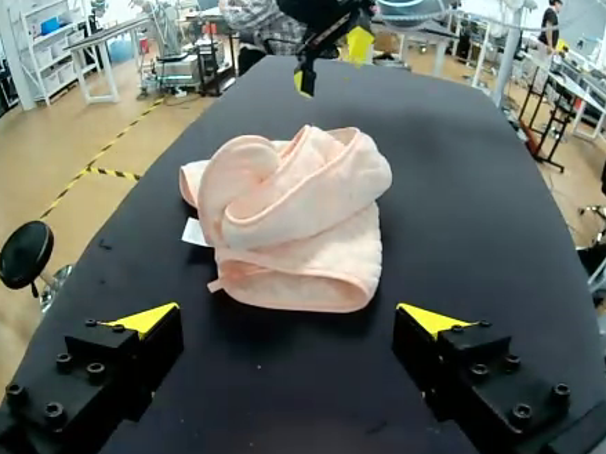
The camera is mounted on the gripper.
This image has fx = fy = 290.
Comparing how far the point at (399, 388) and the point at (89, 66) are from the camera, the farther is the point at (89, 66).
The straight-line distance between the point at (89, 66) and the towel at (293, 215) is 459.4 cm.
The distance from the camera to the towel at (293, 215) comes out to 23.6 cm.
